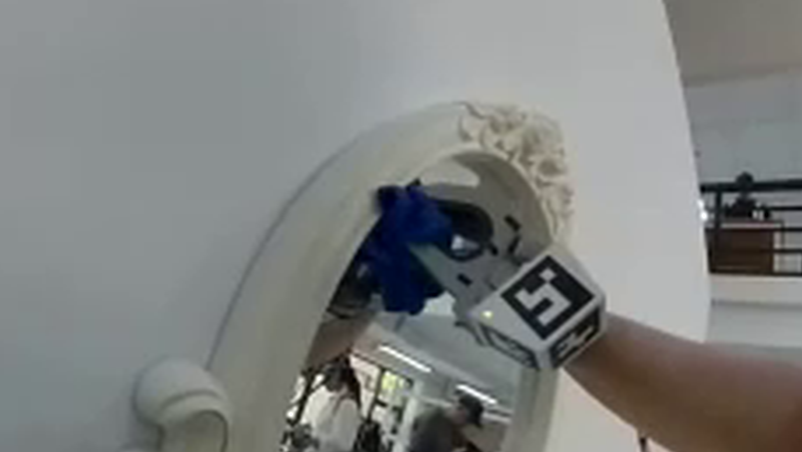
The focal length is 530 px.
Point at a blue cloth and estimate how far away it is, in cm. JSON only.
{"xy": [411, 222], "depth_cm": 44.6}
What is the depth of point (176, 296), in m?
0.343
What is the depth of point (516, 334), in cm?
37.2
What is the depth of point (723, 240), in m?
3.891
